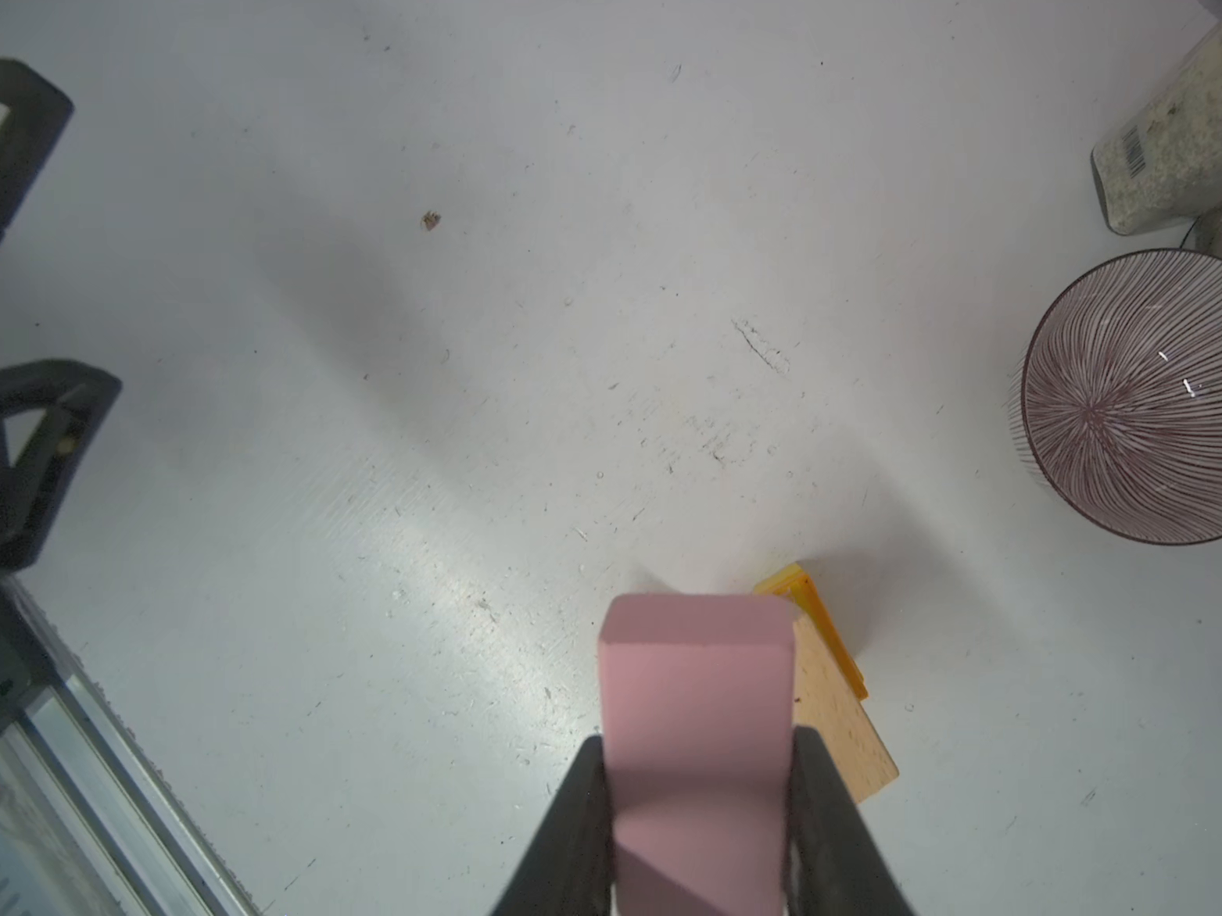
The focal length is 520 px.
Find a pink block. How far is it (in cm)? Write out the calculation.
Pixel: (694, 656)
Edge pixels: (604, 755), (790, 755)
Span in pixels = 790 − 604 = 186 px
True span ≈ 2.8 cm
Depth = focal length × true span ÷ span in pixels = 520 × 2.8 ÷ 186 = 7.8 cm
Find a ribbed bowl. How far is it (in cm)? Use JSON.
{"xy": [1169, 373], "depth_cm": 24.0}
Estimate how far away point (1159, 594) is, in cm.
26.2
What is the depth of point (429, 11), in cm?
31.7
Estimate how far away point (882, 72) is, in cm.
29.1
